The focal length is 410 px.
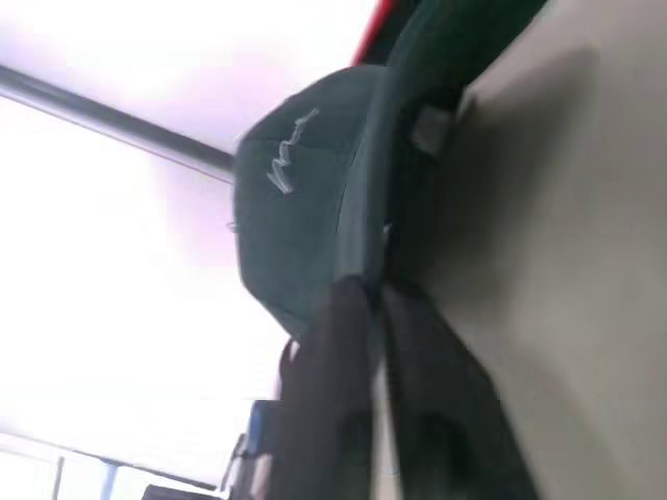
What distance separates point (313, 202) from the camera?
0.211 m

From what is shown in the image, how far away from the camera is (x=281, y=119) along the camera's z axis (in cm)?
23.9

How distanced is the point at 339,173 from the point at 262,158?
0.049 m

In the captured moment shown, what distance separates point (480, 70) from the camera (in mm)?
168

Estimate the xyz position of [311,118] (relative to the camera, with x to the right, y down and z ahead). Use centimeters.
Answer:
(-1.3, -7.5, 23.0)

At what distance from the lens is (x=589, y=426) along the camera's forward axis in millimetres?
100

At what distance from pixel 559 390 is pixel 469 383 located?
6.2 cm

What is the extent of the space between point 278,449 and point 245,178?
19.1 cm

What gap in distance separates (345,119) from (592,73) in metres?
0.119

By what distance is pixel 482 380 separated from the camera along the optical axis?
0.067m

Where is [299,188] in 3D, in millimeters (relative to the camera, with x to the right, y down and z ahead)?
(-18, -34, 217)

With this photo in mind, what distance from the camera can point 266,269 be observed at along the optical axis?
0.712 ft

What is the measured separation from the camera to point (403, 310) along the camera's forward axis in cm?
7.7

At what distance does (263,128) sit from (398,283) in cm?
18.4

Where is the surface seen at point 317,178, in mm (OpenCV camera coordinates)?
(-9, -39, 215)

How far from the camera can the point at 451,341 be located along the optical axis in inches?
2.83

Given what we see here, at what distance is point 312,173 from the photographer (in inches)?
8.54

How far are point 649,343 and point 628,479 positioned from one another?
0.097 ft
